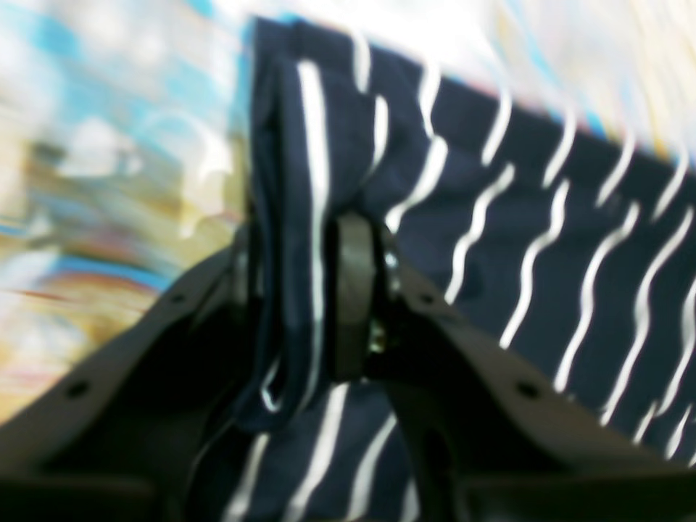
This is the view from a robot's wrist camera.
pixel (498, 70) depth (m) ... 0.137
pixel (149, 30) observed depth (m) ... 0.103
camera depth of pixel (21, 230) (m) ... 0.108
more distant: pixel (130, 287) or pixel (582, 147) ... pixel (582, 147)
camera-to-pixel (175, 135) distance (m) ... 0.113
